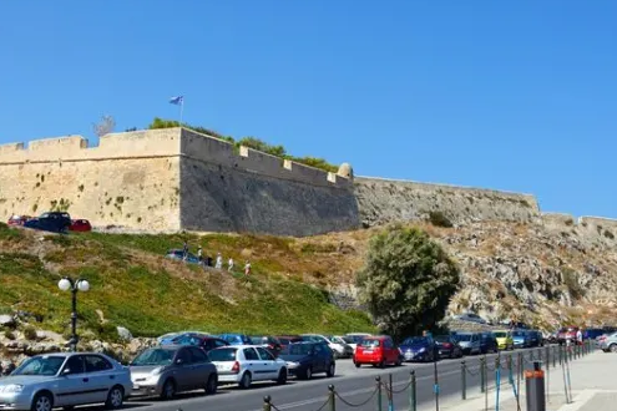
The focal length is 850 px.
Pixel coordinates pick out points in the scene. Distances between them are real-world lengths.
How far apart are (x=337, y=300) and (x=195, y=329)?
18.3 metres

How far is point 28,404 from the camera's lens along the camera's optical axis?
714 inches

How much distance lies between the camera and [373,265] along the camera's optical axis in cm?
5153

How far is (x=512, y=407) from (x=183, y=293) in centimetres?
2837

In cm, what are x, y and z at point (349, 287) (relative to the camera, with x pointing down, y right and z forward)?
(567, 287, 5862)

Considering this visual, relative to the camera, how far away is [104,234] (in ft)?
176

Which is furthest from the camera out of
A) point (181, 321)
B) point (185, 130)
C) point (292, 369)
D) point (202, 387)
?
point (185, 130)

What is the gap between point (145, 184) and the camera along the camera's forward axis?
61.3 metres

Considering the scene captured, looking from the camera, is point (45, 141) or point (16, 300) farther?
point (45, 141)

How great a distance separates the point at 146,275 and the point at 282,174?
3051cm

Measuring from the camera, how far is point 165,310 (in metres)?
40.5

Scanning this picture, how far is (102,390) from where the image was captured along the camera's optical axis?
2008 cm

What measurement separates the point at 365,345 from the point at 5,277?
15495 millimetres

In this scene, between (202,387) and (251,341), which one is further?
(251,341)

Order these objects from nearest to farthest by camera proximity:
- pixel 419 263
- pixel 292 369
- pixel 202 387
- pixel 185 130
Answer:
pixel 202 387, pixel 292 369, pixel 419 263, pixel 185 130

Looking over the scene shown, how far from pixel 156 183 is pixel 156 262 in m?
15.2

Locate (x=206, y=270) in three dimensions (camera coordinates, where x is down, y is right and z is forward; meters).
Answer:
(3.66, -5.67, 47.82)

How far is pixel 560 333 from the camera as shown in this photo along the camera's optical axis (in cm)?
6051

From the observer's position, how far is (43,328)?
2737 cm

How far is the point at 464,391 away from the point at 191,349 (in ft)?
26.6

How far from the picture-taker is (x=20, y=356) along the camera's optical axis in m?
24.5

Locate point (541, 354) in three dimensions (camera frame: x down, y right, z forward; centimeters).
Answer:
(674, 1053, 3761)

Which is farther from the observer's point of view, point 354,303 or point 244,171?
point 244,171
